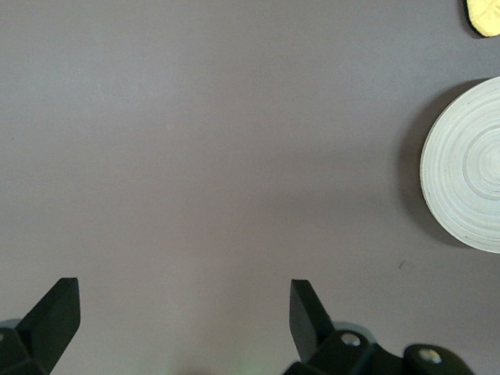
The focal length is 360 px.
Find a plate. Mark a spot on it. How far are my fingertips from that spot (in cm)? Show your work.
Where the fingertips would meet: pixel (184, 301), depth ≈ 16.4 cm
Plate: pixel (459, 163), depth ≈ 60.6 cm
Forward = object depth - fingertip depth = 60.6 - 16.4 = 44.2 cm
Right of the fingertips ≈ 44.1 cm
Down from the fingertips ≈ -6.5 cm
Total distance = √(forward² + right² + down²) = √(44.2² + 44.1² + (-6.5)²) = 62.8 cm
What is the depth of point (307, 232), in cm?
65.6
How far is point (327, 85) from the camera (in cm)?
61.5
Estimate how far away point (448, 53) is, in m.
0.60
